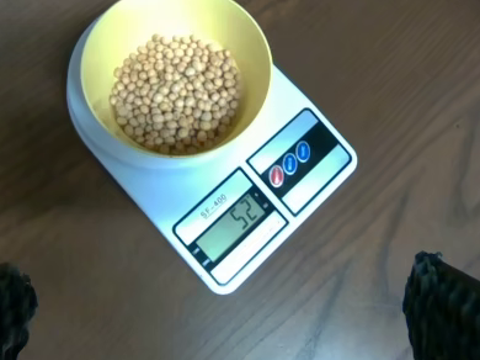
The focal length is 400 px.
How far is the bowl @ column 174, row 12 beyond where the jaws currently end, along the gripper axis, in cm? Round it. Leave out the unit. 22
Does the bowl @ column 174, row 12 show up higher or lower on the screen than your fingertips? higher
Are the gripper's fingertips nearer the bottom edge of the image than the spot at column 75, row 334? no
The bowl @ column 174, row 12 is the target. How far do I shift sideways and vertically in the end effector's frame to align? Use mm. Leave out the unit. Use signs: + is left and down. [32, -31]
